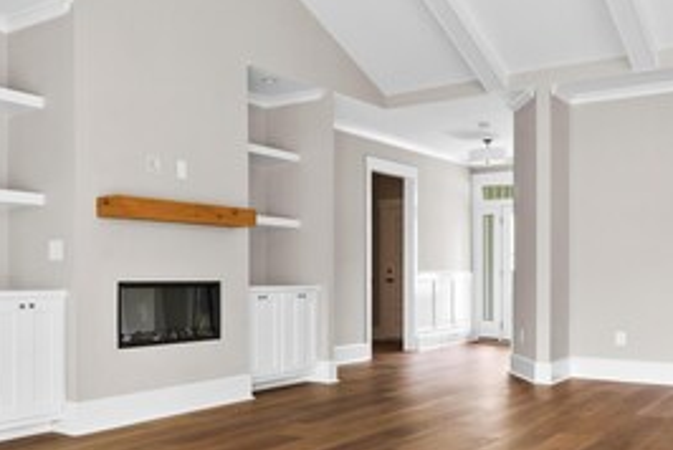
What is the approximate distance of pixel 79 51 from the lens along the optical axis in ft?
14.5

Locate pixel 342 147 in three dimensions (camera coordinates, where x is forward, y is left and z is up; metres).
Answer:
(8.49, -0.01, 0.78)

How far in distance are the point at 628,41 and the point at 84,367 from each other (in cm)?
471

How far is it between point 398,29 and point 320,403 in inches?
128

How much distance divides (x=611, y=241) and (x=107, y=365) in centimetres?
490

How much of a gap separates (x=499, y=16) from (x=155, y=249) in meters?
3.47

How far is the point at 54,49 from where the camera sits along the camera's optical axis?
447 centimetres

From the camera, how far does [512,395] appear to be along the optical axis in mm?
6265

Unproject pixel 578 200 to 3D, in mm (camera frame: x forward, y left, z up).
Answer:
(7757, -2088, 185)

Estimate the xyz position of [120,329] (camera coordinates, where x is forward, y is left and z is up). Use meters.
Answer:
(4.63, 1.32, -0.64)

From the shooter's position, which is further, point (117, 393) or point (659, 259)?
point (659, 259)

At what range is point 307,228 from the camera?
6813 mm

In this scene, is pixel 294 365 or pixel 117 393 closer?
pixel 117 393

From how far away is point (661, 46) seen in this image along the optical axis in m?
6.86

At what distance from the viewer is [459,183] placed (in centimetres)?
1109

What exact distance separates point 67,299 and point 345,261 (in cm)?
429

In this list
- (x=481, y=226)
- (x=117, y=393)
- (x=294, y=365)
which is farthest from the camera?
(x=481, y=226)

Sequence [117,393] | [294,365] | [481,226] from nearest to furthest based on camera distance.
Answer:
[117,393], [294,365], [481,226]

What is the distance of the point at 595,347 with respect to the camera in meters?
7.61

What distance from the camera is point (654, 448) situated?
4.54 m

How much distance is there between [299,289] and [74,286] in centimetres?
255

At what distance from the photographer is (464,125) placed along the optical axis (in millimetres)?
8909

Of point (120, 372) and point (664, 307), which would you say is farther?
point (664, 307)
